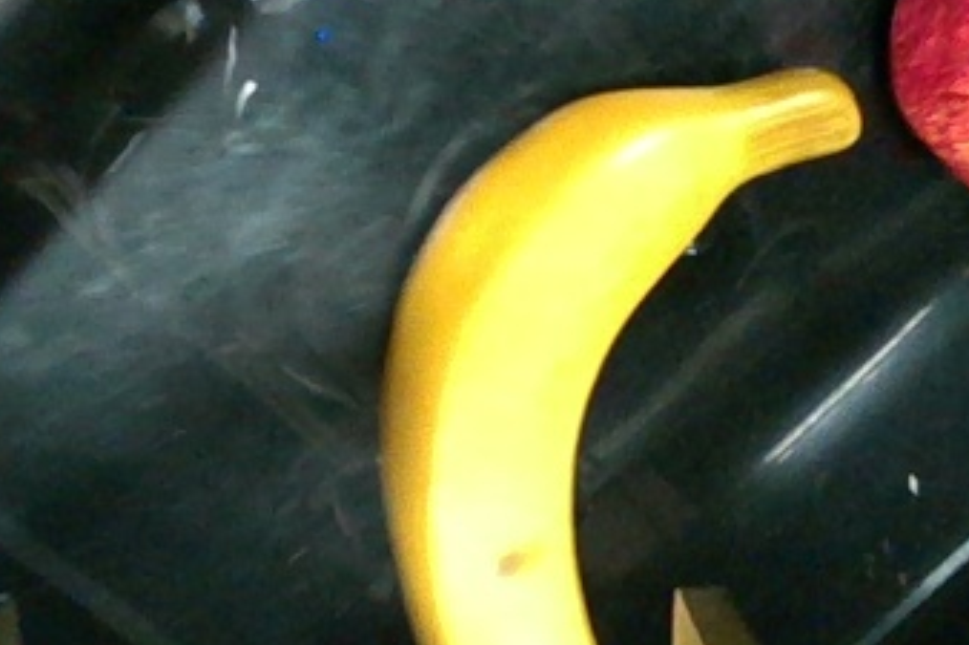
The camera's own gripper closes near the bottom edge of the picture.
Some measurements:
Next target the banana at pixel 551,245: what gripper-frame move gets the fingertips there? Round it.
I'd say 1 inch right, 2 inches up and 2 inches forward.
